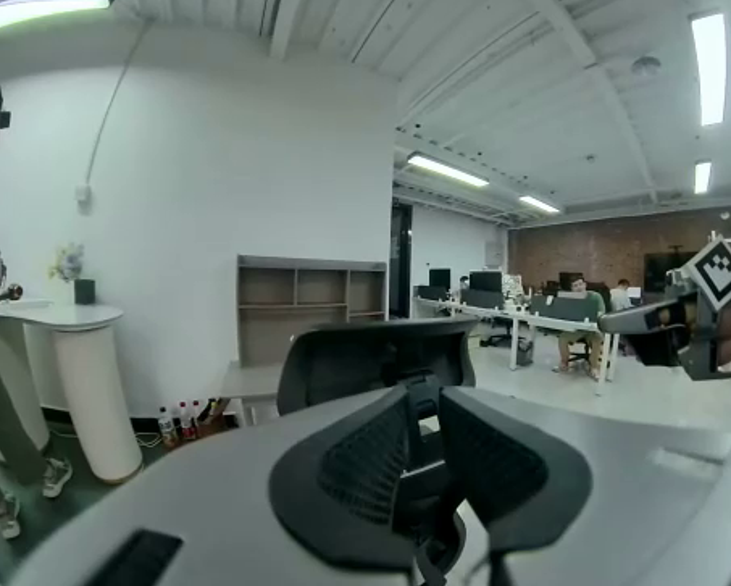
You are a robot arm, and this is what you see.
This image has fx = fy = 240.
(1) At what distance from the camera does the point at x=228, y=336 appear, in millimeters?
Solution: About 1447 mm
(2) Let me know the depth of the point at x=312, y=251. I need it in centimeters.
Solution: About 160.0 cm
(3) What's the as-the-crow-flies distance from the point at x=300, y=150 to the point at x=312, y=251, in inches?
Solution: About 26.9 in
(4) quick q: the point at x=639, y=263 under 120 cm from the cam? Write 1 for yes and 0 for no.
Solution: 0
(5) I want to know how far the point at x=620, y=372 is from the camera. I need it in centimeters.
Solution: About 214.2 cm
